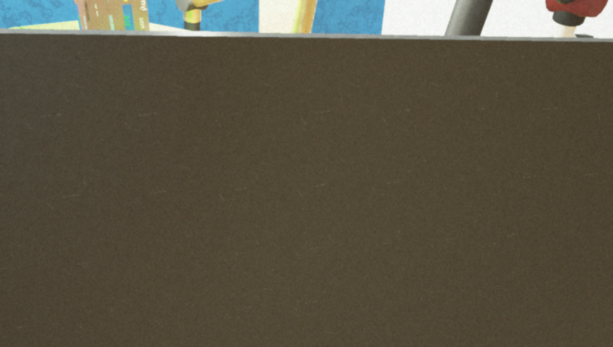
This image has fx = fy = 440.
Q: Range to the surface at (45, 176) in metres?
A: 0.380 m
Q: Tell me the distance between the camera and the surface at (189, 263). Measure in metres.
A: 0.447 m
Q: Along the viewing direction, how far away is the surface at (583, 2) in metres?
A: 1.078 m
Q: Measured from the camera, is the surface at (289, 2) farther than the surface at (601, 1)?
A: Yes
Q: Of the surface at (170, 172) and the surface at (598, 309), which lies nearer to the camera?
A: The surface at (170, 172)
